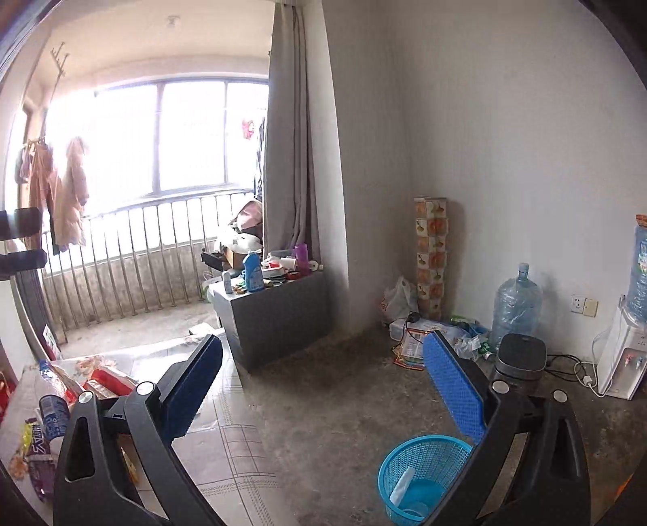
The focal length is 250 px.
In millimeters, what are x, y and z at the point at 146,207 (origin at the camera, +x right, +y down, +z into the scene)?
(-1668, -566, 1907)

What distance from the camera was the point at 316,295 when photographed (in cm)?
144.0

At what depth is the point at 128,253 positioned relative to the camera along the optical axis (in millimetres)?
1872

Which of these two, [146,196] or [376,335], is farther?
[146,196]

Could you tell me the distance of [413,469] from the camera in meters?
0.492

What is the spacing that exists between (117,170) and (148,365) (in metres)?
2.445

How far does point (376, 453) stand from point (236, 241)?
1.487 meters

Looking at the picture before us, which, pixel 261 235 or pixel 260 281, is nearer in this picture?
pixel 260 281

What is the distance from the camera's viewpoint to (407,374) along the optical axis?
1073 millimetres

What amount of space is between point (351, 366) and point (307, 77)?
5.939ft

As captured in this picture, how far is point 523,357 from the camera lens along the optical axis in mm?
707

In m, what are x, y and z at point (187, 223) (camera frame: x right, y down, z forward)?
(-1.309, -0.423, 2.177)

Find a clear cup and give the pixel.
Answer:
(413, 508)

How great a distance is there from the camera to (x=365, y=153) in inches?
53.10

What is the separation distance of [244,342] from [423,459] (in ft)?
3.127

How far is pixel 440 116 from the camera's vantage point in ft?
4.136

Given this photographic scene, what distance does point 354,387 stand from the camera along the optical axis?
40.55 inches
